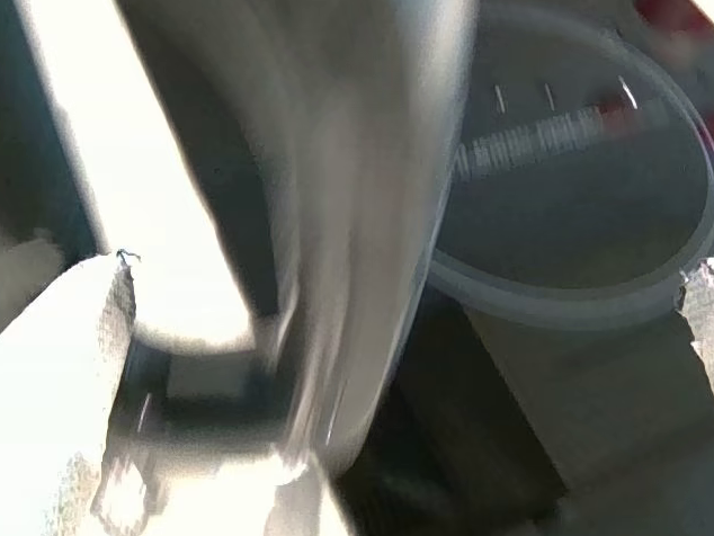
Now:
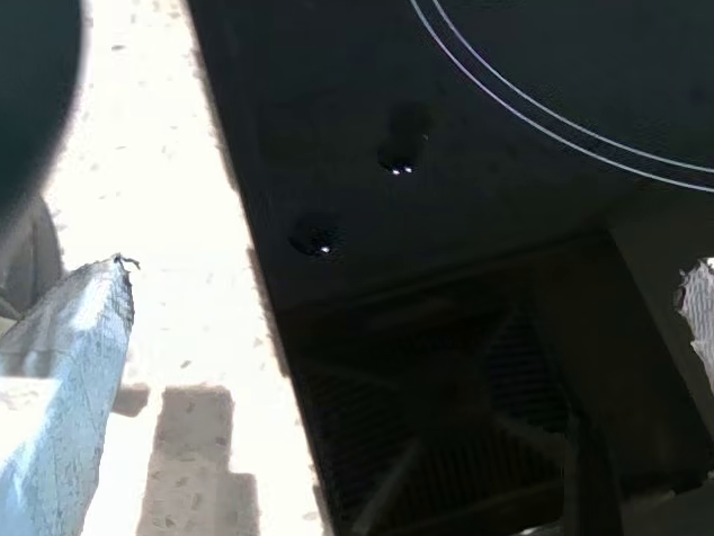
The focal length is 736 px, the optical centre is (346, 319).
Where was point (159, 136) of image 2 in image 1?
[227, 306]
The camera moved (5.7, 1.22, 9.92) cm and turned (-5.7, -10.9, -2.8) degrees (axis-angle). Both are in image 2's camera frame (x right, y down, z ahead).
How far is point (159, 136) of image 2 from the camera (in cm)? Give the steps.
Same point in image 1: (227, 306)
Lens distortion: small
With the camera's turn undone = (227, 306) rotated by (5.7, 10.9, 2.8) degrees = (370, 230)
Disparity in x = 370 − 159 = 211 px
Pixels from centre = 370 − 346 = 24 px
Depth = (focal length × move right − pixels from centre × move ahead) ÷ disparity = (736 × 5.7 − 24 × 9.92) ÷ 211 = (4195.2 − 238.08) ÷ 211 = 3957.12 ÷ 211 = 18.8 cm
